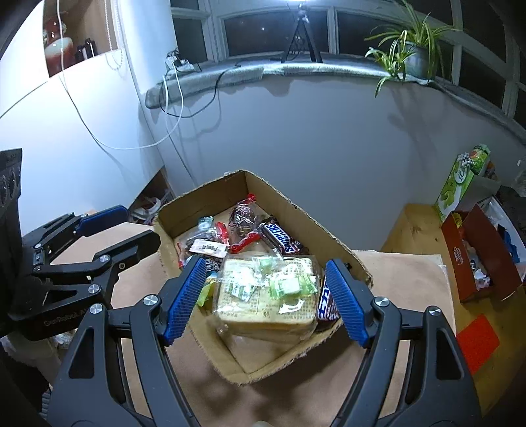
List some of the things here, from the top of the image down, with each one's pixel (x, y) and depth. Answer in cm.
white power strip: [185, 66], 59.6 cm
clear plastic snack package: [245, 217], 27.8 cm
clear plastic snack package: [206, 230], 27.8 cm
Snickers bar: [270, 231], 27.7 cm
clear plastic snack package: [271, 297], 19.0 cm
Snickers bar: [327, 310], 17.3 cm
cardboard box: [249, 362], 17.1 cm

